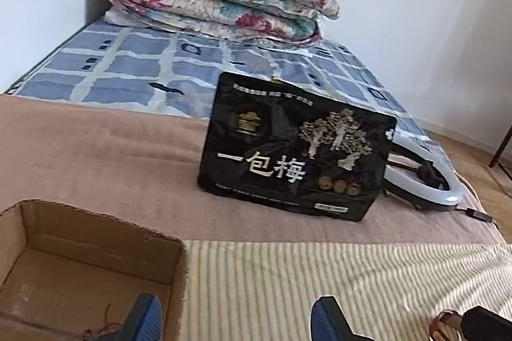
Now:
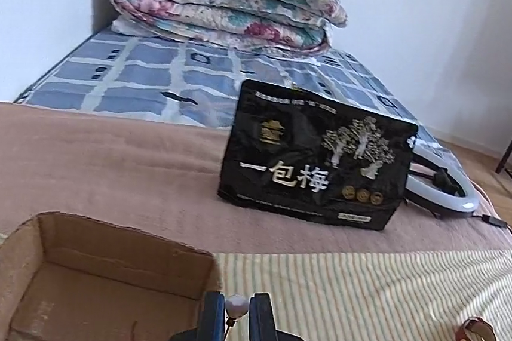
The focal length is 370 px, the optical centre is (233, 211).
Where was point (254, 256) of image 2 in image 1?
[228, 244]
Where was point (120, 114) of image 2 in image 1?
[108, 104]
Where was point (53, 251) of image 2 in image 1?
[34, 237]
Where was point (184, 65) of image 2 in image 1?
[174, 56]
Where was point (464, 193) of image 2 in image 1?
[448, 187]
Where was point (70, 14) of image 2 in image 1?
[63, 5]
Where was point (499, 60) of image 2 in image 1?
[494, 55]
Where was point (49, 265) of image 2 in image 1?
[31, 250]
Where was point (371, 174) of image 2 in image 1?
[348, 166]
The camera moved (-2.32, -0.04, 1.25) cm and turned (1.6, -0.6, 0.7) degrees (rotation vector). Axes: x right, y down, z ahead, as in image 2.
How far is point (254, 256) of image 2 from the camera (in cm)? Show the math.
Same point in image 1: (228, 244)
Lens distortion: small
Corrected for the turn = (228, 244) rotated by (-1.6, 0.6, -0.7) degrees = (232, 254)
Disparity in x = 232 - 254 = -22 px
Pixels from centre = 232 - 233 = -1 px
Depth = (focal length * move right - pixels from centre * move ahead) / disparity = (370 * (-2.32) - (-1) * 1.25) / (-22) = (-858.4 - (-1.25)) / (-22) = -857.15 / (-22) = 39.0 cm
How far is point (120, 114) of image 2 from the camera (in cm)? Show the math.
Same point in image 1: (108, 104)
Lens distortion: too large to triangulate
Estimated depth: about 59.6 cm
